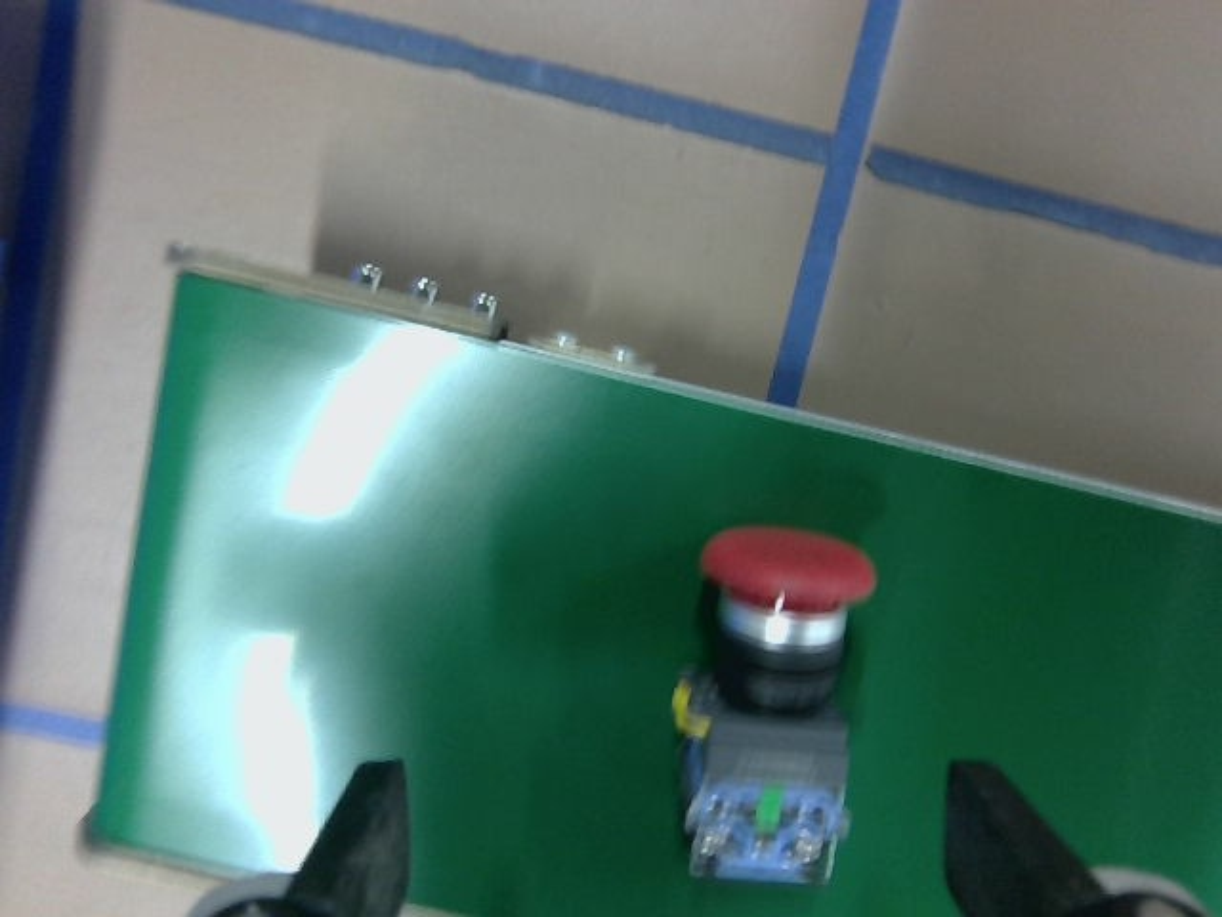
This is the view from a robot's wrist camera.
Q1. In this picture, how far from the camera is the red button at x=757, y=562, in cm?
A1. 21.4 cm

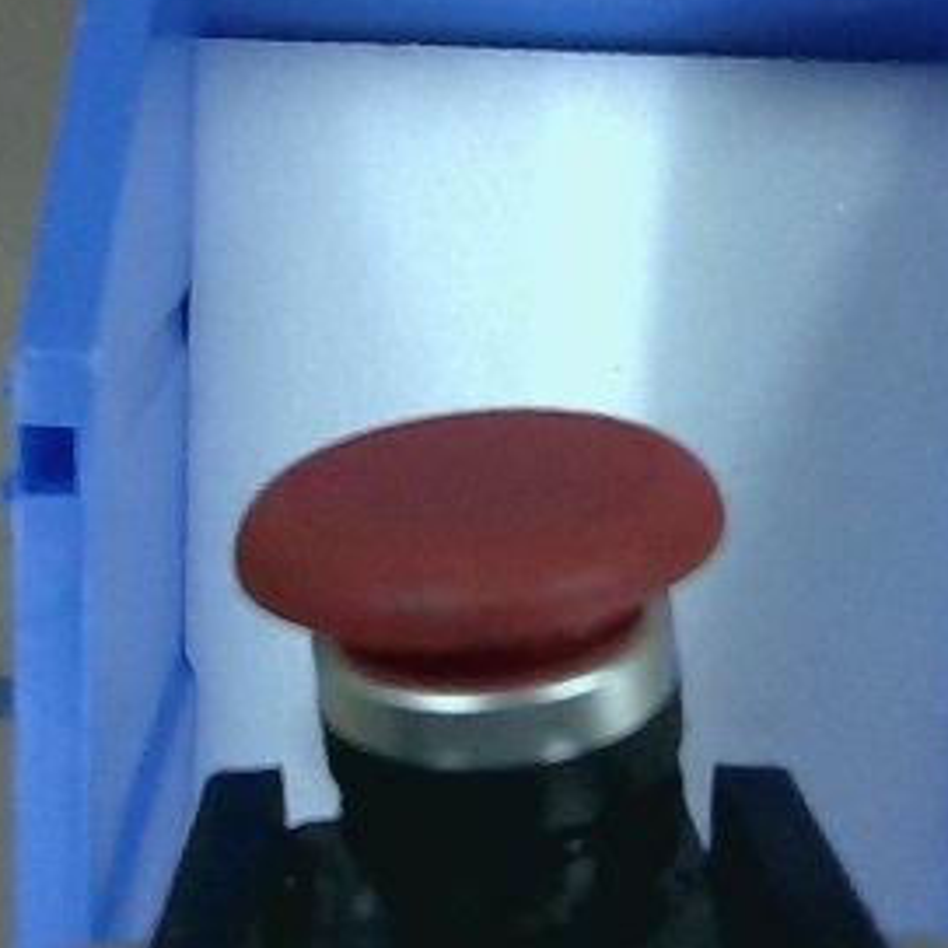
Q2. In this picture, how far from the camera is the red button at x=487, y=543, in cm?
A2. 13.5 cm

